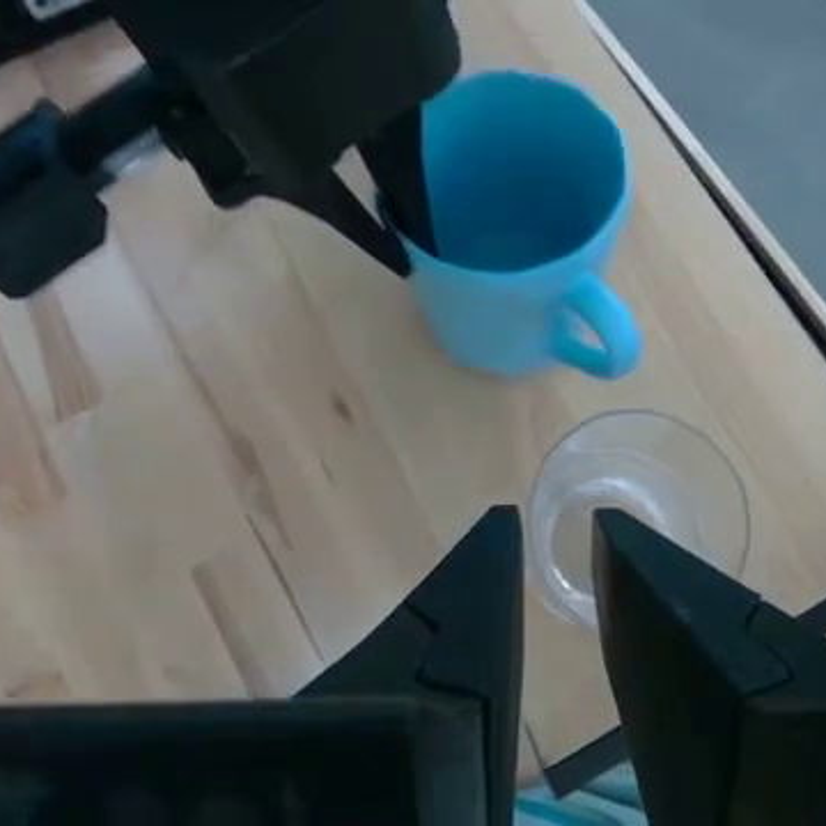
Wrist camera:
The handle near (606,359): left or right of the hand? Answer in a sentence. Horizontally, the handle near (606,359) is offset from the gripper to the right.
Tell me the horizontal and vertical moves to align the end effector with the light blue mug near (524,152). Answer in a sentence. To line the gripper up with the light blue mug near (524,152), it should move 0.2 cm left and 4.8 cm up.
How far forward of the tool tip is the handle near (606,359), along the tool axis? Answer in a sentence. Moving straight along its axis, the tool tip reaches the level of the handle near (606,359) after 15.6 cm.
